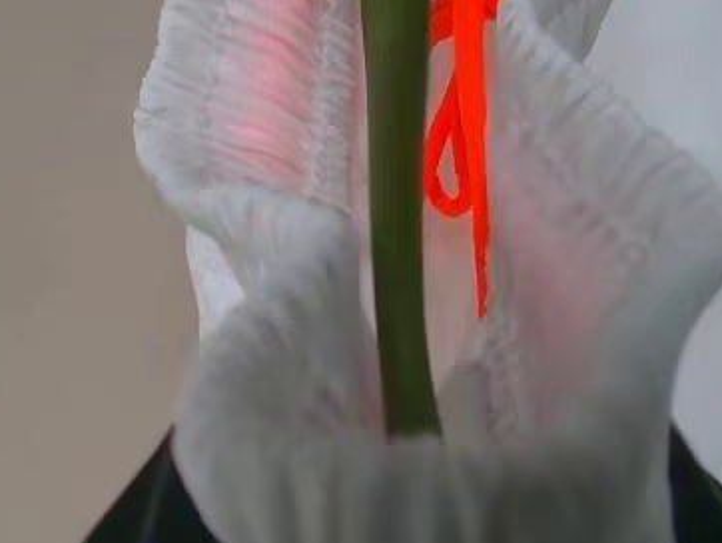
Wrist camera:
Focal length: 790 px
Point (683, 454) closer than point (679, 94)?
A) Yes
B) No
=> A
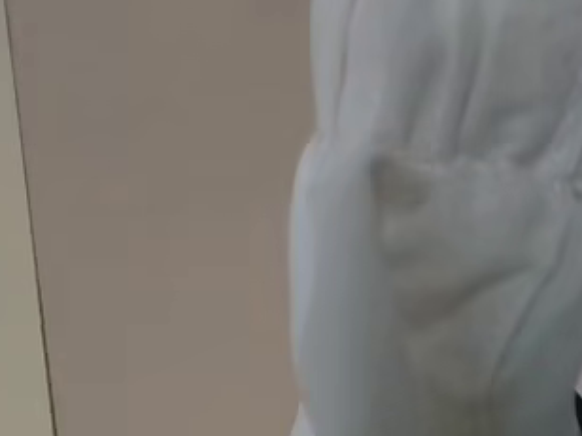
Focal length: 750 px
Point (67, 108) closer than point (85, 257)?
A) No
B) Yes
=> A
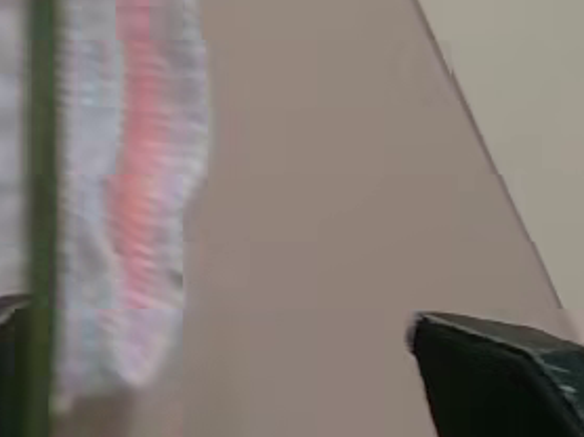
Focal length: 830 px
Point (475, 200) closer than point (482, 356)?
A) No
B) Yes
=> A
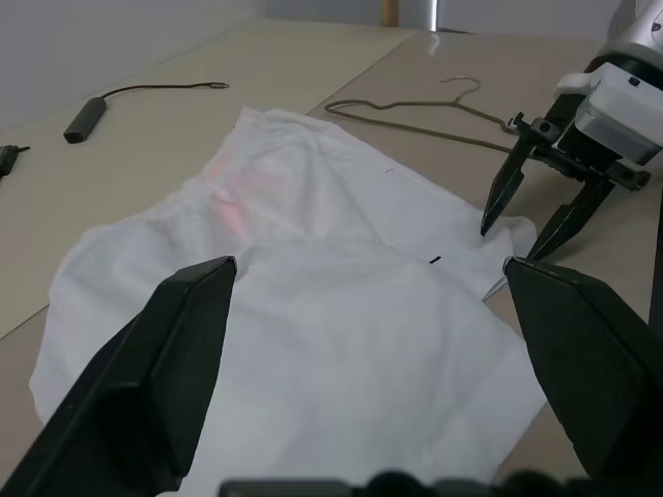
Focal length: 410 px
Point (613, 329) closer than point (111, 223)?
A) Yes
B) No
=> A
